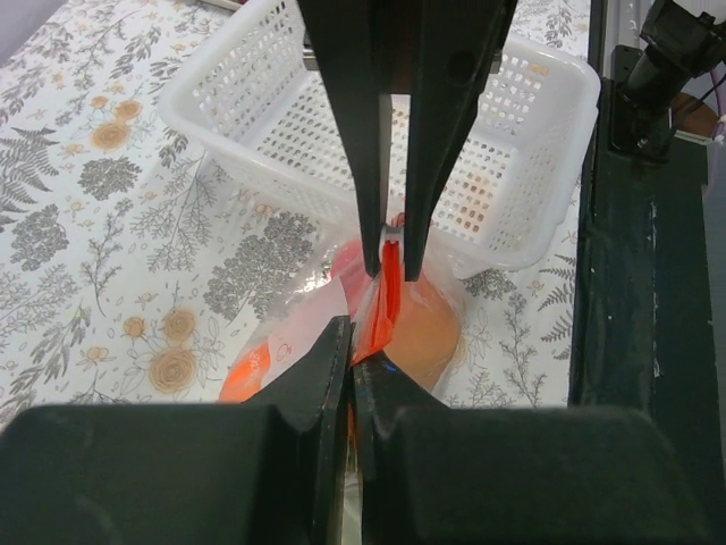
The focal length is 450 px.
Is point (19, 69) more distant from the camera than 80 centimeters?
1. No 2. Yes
1.
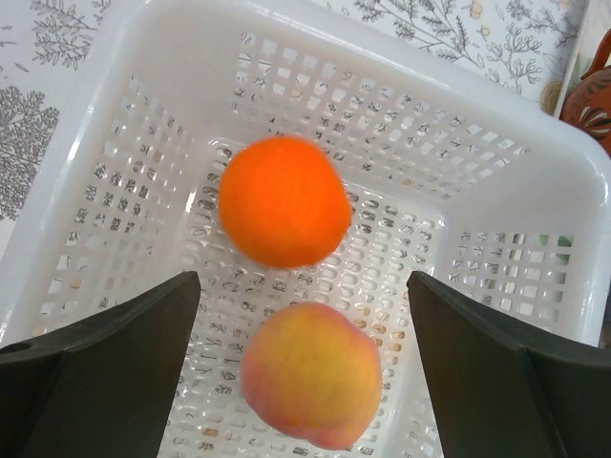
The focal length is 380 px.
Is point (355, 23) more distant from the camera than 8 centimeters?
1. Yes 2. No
1.
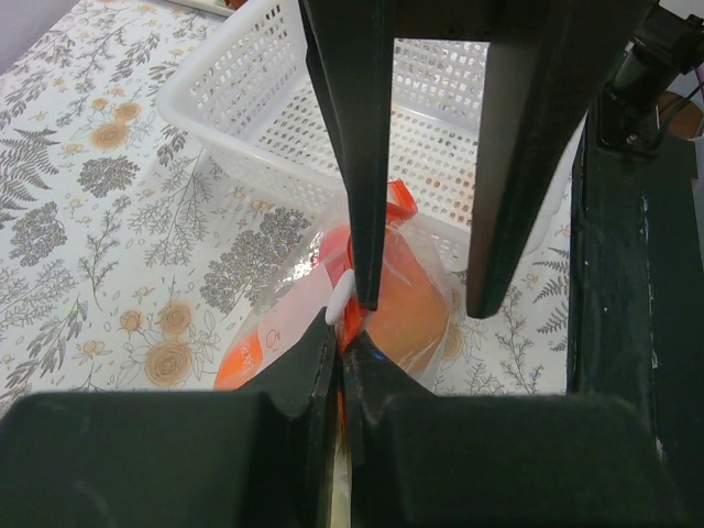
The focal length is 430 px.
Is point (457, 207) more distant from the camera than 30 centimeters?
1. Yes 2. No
1.
